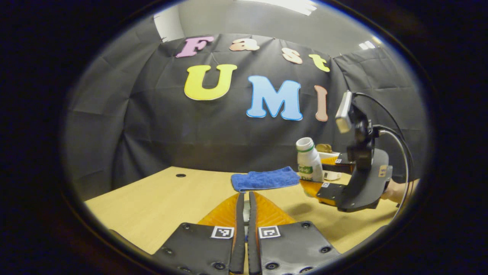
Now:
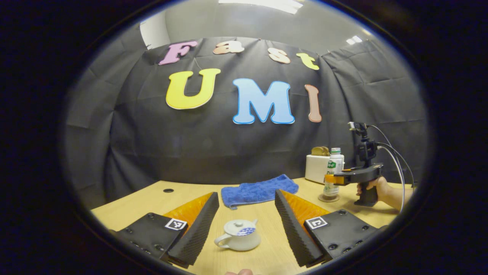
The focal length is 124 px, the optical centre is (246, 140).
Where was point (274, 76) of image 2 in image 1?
[287, 75]
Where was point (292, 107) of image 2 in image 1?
[301, 106]
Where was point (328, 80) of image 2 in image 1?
[338, 82]
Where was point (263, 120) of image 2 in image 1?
[273, 115]
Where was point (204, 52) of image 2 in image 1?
[221, 48]
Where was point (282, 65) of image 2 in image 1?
[295, 65]
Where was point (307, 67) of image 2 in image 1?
[318, 68]
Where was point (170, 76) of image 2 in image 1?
[188, 69]
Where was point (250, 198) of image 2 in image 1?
[258, 184]
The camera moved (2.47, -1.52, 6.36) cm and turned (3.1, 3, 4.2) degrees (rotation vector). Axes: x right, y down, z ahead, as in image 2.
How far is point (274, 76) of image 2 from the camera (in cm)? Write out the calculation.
In image 1: (287, 75)
Lens distortion: too large to triangulate
Depth ~ 72.2 cm
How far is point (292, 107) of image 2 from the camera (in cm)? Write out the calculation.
In image 1: (301, 106)
Lens distortion: too large to triangulate
Depth ~ 71.5 cm
